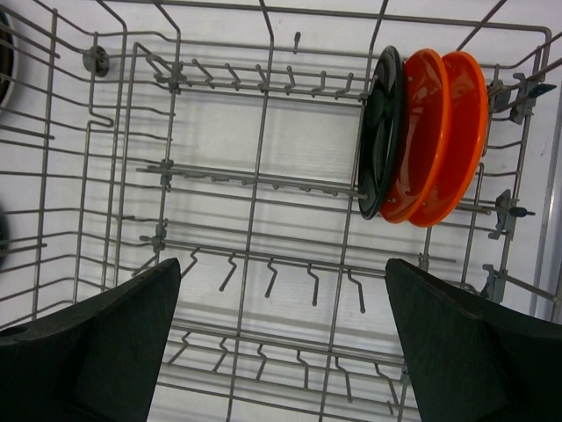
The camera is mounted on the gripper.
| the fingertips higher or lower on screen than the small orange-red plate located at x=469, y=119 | lower |
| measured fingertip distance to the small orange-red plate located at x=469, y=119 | 18.1 cm |
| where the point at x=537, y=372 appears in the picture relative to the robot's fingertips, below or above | below |
